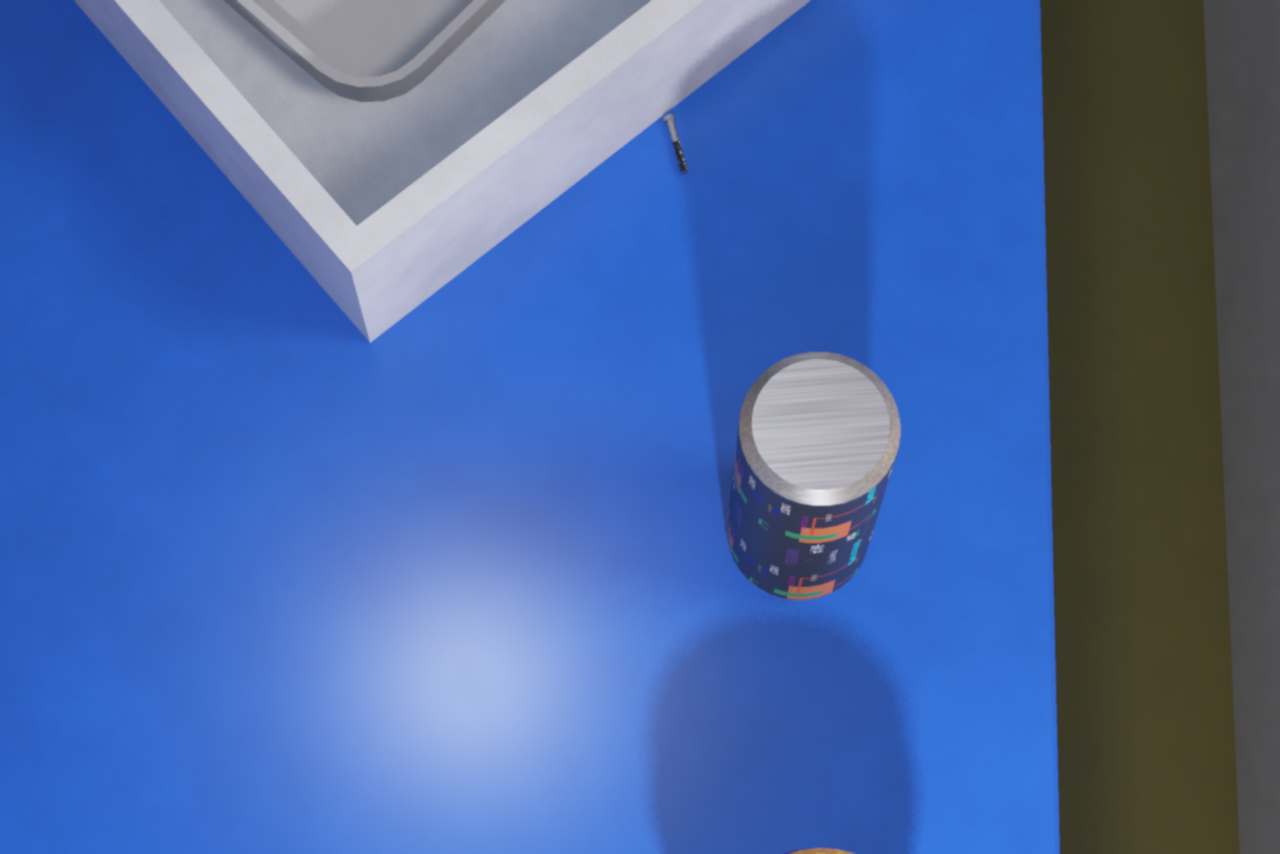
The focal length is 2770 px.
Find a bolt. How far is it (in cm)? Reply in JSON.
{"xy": [676, 142], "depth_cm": 107.6}
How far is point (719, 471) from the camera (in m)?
1.04
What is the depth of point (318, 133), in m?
1.08
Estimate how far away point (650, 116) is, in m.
1.07
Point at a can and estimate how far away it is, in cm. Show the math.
Position in the image: (810, 473)
Opposite edges: (734, 464), (885, 487)
Size in the image = sqrt((885 - 734)**2 + (487 - 464)**2) = 153 px
Actual size ~ 5.1 cm
Depth = focal length * actual size / size in the image = 2770 * 5.1 / 153 = 92.3 cm
